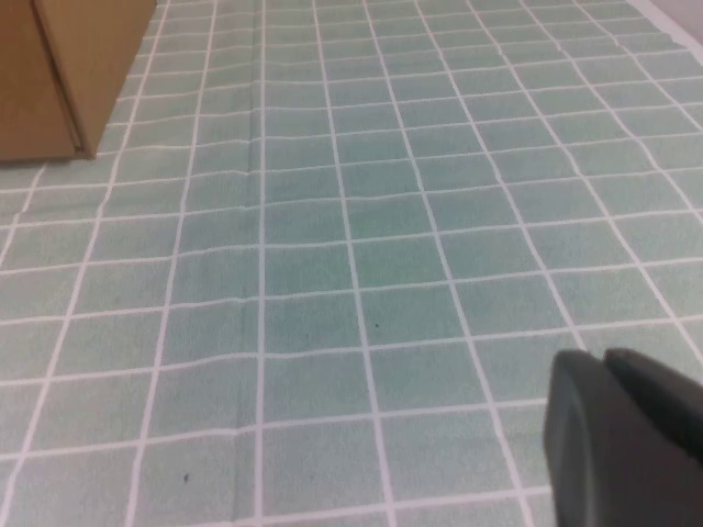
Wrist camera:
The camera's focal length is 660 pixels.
[request] Q: distance between the spot at pixel x=498, y=358 and the spot at pixel x=76, y=25?
(A) 53.3 centimeters
(B) 33.0 centimeters
(C) 20.5 centimeters
[reply] (B) 33.0 centimeters
[request] What's the z-distance of the spot at pixel x=371, y=134 from the camera?
(A) 44.7 centimeters
(B) 105.1 centimeters
(C) 68.5 centimeters
[reply] (A) 44.7 centimeters
[request] Between the spot at pixel x=454, y=267 and the spot at pixel x=22, y=483, what's closest to the camera?
(A) the spot at pixel x=22, y=483
(B) the spot at pixel x=454, y=267
[reply] (A) the spot at pixel x=22, y=483
[request] Work out which of the spot at pixel x=76, y=25 and the spot at pixel x=23, y=457 is closer to the camera.
(A) the spot at pixel x=23, y=457
(B) the spot at pixel x=76, y=25
[reply] (A) the spot at pixel x=23, y=457
[request] Report the depth value at the spot at pixel x=62, y=506.
(A) 16.4 centimeters
(B) 24.9 centimeters
[reply] (B) 24.9 centimeters
[request] In this picture, how far from the camera is the spot at pixel x=498, y=358?
(A) 55.8 centimeters
(B) 29.5 centimeters
(C) 15.6 centimeters
[reply] (B) 29.5 centimeters
